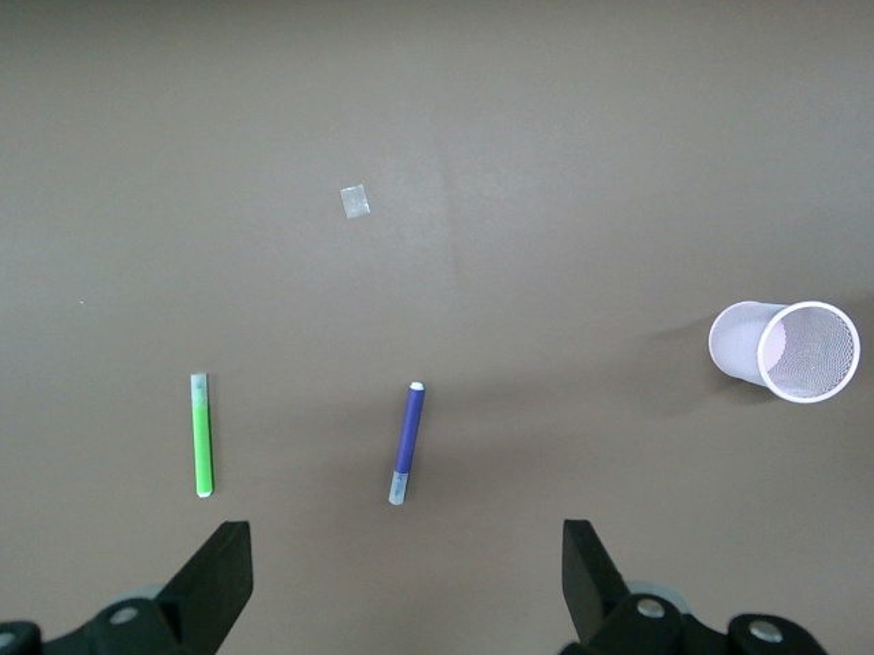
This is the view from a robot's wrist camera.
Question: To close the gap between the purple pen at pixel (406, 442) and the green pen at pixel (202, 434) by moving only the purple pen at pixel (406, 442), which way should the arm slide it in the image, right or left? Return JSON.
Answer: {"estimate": "left"}

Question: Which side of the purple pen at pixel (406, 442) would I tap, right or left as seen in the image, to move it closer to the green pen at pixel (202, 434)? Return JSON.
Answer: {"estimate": "right"}

